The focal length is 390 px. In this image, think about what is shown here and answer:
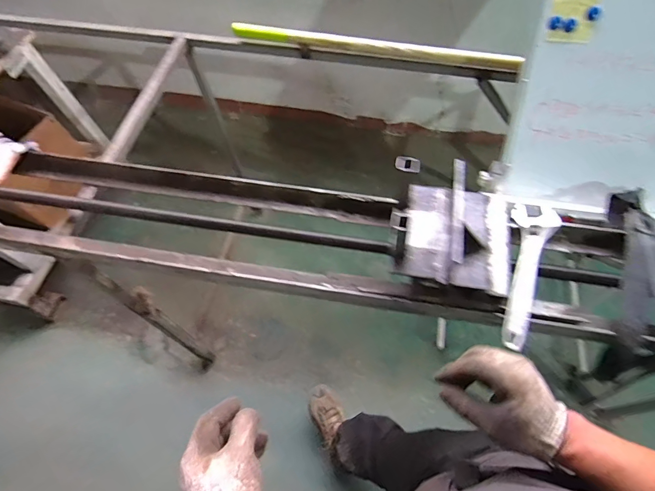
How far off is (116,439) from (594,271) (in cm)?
152.8

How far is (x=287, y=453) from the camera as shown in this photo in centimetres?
139.3

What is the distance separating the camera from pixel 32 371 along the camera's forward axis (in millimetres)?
1419

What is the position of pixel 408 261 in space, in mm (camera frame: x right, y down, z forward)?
(135, 26, 626)

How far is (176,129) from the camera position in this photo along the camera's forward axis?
6.771ft

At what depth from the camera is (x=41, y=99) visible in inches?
59.94

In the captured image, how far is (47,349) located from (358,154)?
4.937ft

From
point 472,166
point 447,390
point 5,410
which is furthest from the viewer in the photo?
point 472,166

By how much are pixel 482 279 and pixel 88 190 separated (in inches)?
32.22

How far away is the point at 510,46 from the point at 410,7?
780mm

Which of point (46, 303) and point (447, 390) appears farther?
point (46, 303)

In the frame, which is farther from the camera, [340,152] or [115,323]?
[340,152]

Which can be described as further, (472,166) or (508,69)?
(472,166)

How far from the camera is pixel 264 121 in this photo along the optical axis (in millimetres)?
2000

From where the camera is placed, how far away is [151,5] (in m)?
1.720

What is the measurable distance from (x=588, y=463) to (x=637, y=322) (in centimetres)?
39.8

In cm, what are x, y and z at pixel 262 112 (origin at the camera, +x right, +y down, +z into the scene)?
(-32.1, -67.9, 203.7)

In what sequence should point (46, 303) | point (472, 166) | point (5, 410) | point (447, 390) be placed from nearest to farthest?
point (447, 390), point (5, 410), point (46, 303), point (472, 166)

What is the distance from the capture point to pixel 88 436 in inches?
54.97

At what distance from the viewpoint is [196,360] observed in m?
1.539

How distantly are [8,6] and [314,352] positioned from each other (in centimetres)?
190.3

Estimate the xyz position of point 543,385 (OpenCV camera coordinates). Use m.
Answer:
(0.250, 0.161, 0.424)

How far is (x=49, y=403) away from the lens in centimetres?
139.2
